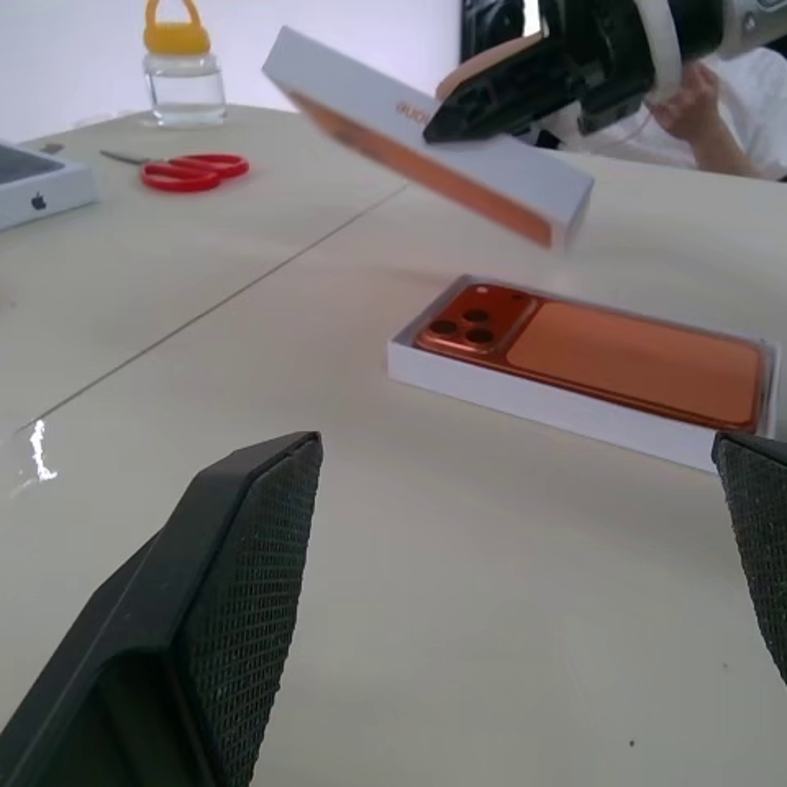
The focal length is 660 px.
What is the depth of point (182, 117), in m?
0.704
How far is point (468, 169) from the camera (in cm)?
33.0
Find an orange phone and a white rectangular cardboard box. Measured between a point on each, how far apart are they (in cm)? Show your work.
Orange phone: pixel (646, 364), depth ≈ 30.6 cm
White rectangular cardboard box: pixel (500, 179), depth ≈ 33.2 cm
Difference in the image plane ≈ 11.6 cm
Depth difference = 33.2 - 30.6 = 2.6 cm
Straight-line distance = sqrt(difference in the image plane^2 + depth difference^2) = sqrt(11.6^2 + 2.6^2) = 11.9 cm
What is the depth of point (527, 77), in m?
0.303
